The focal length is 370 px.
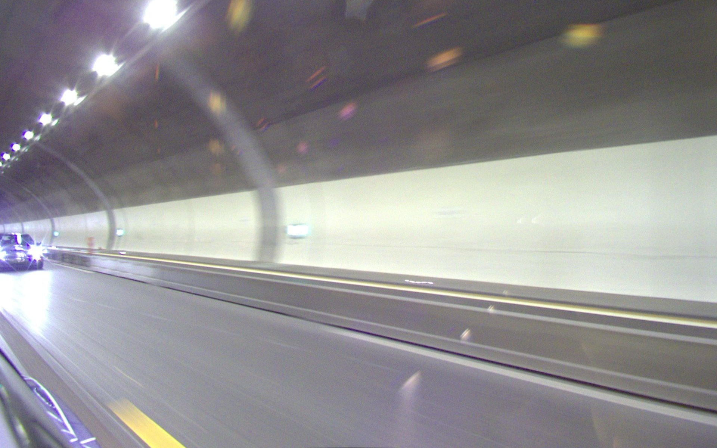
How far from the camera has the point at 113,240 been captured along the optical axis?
2823 cm

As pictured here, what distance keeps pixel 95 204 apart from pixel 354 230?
1076 inches

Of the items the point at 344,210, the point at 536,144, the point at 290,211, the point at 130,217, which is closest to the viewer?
the point at 536,144

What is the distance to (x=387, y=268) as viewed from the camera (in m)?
11.3

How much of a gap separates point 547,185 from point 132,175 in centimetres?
2278

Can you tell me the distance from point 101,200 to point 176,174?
1397cm

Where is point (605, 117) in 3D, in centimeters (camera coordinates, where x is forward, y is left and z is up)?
(754, -511, 208)

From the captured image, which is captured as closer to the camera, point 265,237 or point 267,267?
point 267,267

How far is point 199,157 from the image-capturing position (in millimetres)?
17065

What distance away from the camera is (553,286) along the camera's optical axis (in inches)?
324

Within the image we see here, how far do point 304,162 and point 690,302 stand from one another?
10.8m

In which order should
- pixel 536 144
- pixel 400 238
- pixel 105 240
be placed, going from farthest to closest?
pixel 105 240 → pixel 400 238 → pixel 536 144

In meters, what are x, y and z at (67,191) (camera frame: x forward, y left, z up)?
(32.40, 24.79, 2.63)

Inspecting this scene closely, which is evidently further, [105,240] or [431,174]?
[105,240]

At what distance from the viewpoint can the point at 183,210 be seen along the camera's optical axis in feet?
67.7

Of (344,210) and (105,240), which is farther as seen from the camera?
(105,240)

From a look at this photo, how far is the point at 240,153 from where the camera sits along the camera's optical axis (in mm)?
15191

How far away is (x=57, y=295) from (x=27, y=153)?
27.5m

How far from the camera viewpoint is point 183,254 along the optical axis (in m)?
20.2

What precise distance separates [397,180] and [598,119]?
518 centimetres

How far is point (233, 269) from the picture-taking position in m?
13.1

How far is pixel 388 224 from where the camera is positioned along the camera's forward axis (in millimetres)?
11546

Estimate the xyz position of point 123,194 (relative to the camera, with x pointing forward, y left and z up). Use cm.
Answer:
(2542, 1567, 190)
